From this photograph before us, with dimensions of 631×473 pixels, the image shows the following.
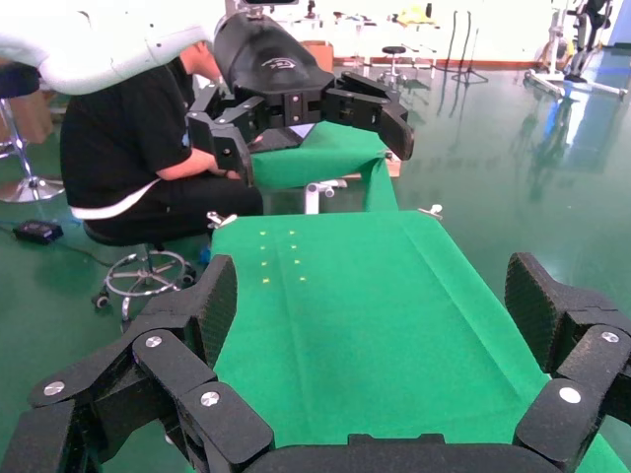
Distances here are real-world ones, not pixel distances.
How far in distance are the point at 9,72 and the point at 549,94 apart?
170.61 inches

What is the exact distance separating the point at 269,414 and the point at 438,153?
269.5 centimetres

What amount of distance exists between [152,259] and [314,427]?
4.178ft

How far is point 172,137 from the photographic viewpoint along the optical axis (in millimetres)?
1213

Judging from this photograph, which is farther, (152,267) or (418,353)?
(152,267)

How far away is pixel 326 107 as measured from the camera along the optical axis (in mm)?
328

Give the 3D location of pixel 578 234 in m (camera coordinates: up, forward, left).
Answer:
(0.013, 2.101, -1.342)

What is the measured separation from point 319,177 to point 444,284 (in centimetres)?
78.7

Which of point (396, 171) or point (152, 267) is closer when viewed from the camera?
point (152, 267)

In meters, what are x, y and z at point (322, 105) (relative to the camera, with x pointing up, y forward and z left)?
(0.100, 0.329, -0.006)

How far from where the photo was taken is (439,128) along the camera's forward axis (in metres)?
3.42

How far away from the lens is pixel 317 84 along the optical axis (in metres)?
0.32

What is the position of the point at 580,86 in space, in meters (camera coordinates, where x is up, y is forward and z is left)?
(1.605, 4.382, -2.818)

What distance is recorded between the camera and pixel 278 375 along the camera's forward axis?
0.70 metres

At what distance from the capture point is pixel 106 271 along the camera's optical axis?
1.78m

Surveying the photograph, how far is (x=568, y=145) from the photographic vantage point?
3.05m

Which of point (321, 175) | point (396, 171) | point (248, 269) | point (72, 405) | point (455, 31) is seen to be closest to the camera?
point (72, 405)

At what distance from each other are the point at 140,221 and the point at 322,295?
0.72m

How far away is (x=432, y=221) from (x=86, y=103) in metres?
0.96

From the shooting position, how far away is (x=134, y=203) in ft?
4.24

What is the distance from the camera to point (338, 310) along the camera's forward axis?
0.83 metres

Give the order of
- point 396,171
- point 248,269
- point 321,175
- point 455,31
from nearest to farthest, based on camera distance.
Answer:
point 248,269 < point 321,175 < point 396,171 < point 455,31

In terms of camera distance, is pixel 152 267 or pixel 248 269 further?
pixel 152 267
